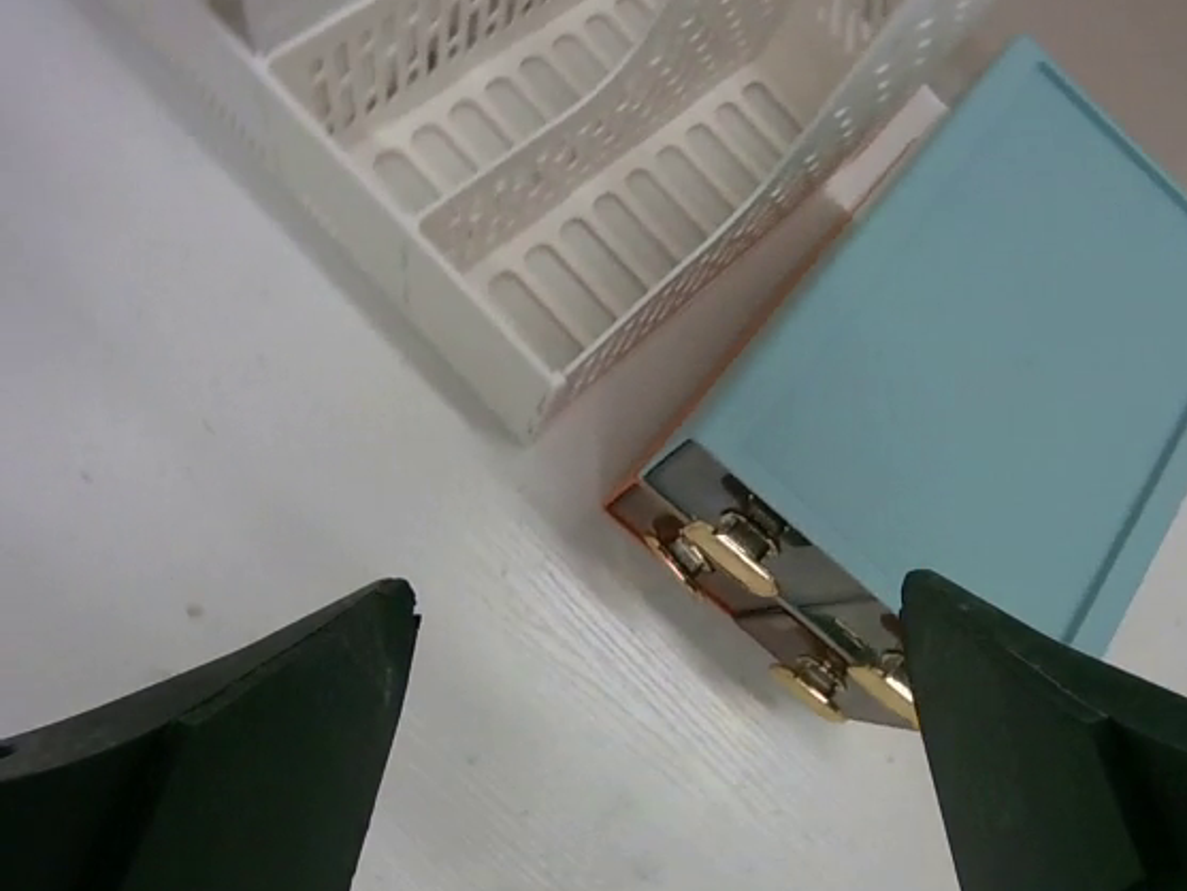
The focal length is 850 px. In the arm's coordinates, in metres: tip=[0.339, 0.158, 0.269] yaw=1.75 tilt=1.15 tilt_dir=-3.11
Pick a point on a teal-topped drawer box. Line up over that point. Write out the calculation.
Teal-topped drawer box: at (987, 397)
Where the gripper would land: (509, 661)
Gap right in the picture ≈ 0.151 m
Gap up in the picture ≈ 0.086 m
Picture right, in the arm's axes = (cos(yaw), sin(yaw)) = (cos(1.75), sin(1.75)) = (-0.178, 0.984)
Picture up, in the arm's axes = (-sin(yaw), cos(yaw)) = (-0.984, -0.178)
Move = gap right × picture right + gap up × picture up = 0.151 × (-0.178, 0.984) + 0.086 × (-0.984, -0.178) = (-0.112, 0.133) m
New position = tip + move = (0.339, 0.158) + (-0.112, 0.133) = (0.227, 0.291) m
Length of the move = √((-0.112)² + 0.133²) = 0.174 m
Lined up before the move (within 0.02 m)? 0.174 ≥ 0.02, so no
